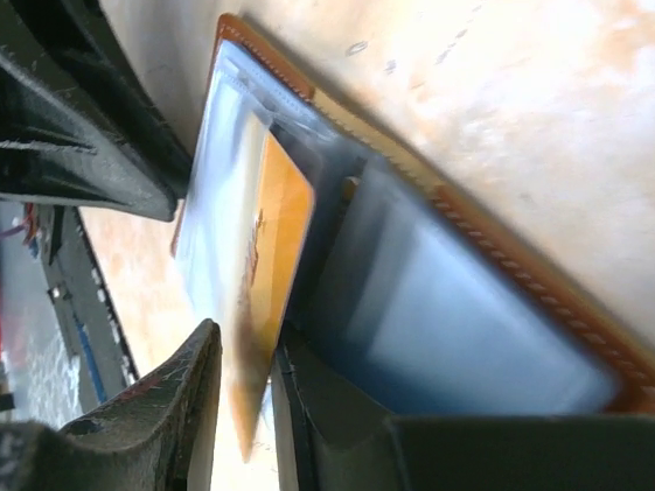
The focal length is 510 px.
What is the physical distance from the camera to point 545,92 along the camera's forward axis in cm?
9.5

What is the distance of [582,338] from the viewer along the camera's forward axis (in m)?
0.088

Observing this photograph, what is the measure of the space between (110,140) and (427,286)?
0.396ft

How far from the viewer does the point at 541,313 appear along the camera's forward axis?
0.297 feet

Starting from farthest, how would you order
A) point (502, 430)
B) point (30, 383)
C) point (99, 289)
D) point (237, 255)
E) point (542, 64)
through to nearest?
point (30, 383) > point (99, 289) > point (237, 255) > point (542, 64) > point (502, 430)

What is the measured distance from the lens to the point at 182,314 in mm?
224

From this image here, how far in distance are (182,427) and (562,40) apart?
92 millimetres

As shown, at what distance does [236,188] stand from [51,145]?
7.8 cm

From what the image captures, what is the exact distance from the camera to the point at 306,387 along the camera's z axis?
93mm

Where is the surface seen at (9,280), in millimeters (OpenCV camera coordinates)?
(-432, 47, 633)

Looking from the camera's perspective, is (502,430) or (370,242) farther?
(370,242)

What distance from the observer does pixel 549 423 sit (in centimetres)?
3.6

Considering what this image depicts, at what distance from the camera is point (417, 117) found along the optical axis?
4.58 inches

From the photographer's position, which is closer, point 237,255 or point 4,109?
point 237,255

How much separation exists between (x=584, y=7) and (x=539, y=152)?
0.024 m

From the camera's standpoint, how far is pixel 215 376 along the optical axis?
0.134 meters

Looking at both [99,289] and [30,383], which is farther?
[30,383]

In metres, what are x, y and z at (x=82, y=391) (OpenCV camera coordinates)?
(-0.189, 0.113, 0.364)

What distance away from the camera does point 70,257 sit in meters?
0.370

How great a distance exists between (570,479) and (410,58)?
100 millimetres

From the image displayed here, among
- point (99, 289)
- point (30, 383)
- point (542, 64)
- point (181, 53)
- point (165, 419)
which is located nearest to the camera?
point (165, 419)

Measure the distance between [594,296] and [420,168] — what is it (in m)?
0.043

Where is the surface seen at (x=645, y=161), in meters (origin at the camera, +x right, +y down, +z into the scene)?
(0.048, -0.013, 0.085)
